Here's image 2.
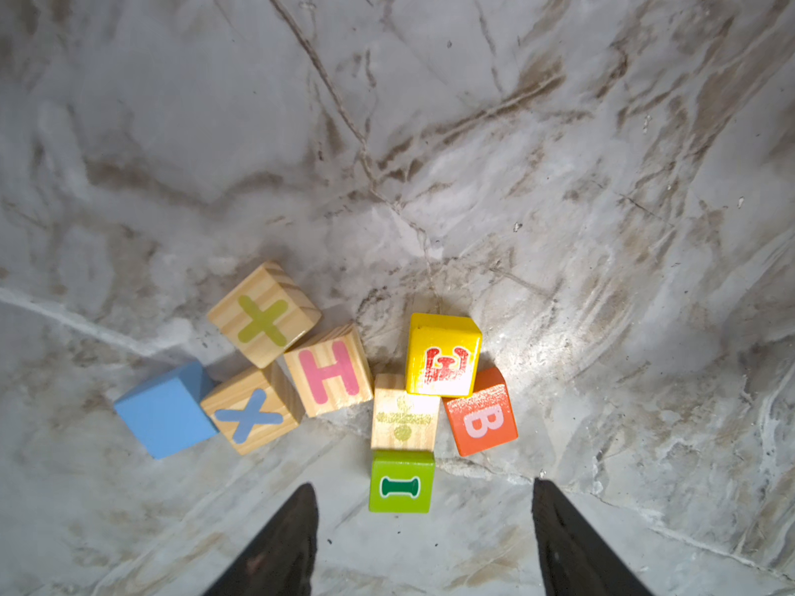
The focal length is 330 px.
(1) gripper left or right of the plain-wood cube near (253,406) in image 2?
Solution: Right.
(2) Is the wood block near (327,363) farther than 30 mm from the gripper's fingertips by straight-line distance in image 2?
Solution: Yes.
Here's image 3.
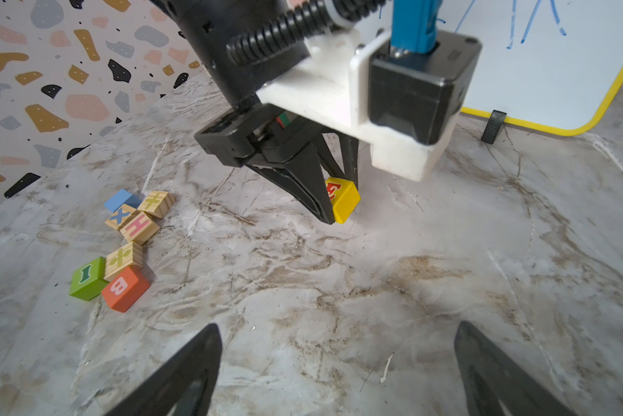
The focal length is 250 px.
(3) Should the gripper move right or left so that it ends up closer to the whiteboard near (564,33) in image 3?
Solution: Right.
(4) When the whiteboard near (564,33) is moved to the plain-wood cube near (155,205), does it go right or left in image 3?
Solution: Left.
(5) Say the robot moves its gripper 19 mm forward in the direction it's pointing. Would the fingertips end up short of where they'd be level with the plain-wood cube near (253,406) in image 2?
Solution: Yes.
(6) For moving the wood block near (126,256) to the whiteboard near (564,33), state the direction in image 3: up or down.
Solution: Up.
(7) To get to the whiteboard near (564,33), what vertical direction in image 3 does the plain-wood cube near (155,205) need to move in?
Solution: Up.
